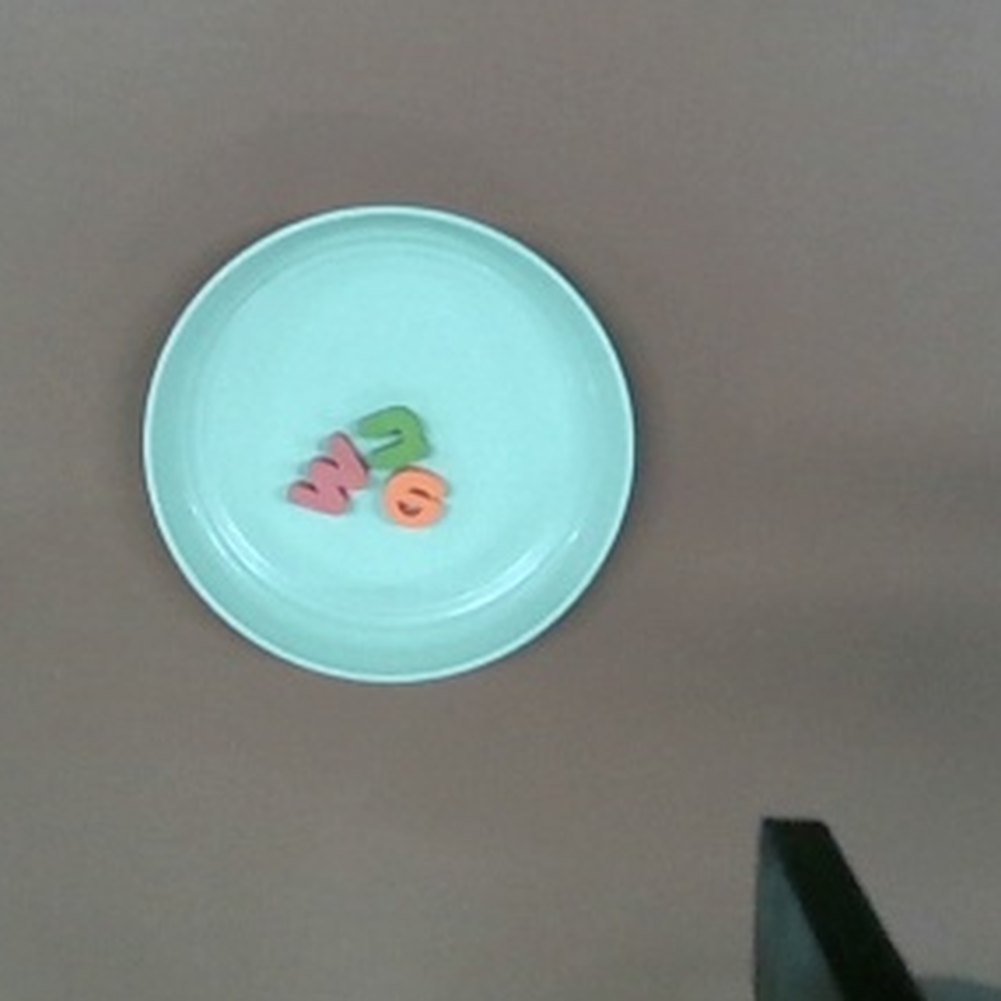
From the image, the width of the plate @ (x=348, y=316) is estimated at 19.7 cm.
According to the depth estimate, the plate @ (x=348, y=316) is 55.7 cm from the camera.
